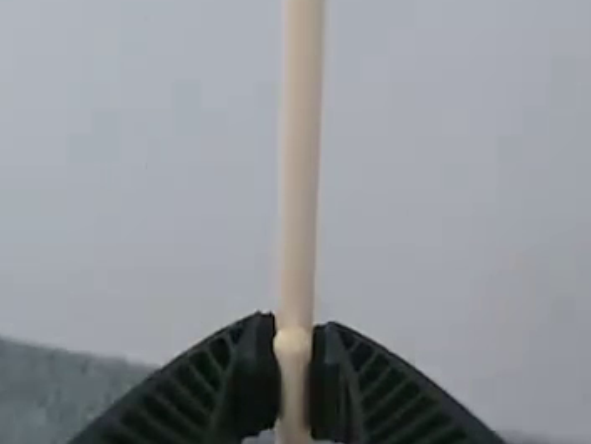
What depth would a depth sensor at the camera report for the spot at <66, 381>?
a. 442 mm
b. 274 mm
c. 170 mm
a. 442 mm
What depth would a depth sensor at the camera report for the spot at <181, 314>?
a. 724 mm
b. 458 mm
b. 458 mm
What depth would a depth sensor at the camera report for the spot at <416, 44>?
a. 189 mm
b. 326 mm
b. 326 mm
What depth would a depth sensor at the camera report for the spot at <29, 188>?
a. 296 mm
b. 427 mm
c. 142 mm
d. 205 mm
b. 427 mm
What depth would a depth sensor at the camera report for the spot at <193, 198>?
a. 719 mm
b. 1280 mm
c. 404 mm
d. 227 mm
c. 404 mm
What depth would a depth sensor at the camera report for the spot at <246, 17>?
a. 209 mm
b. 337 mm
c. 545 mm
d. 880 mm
b. 337 mm
